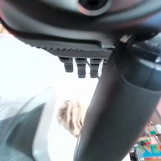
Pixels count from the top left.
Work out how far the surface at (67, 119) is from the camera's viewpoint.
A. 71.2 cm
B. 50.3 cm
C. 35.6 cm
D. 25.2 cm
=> D
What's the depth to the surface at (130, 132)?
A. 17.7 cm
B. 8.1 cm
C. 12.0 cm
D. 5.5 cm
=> D
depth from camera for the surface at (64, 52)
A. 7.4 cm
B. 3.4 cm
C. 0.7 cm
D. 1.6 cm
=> A
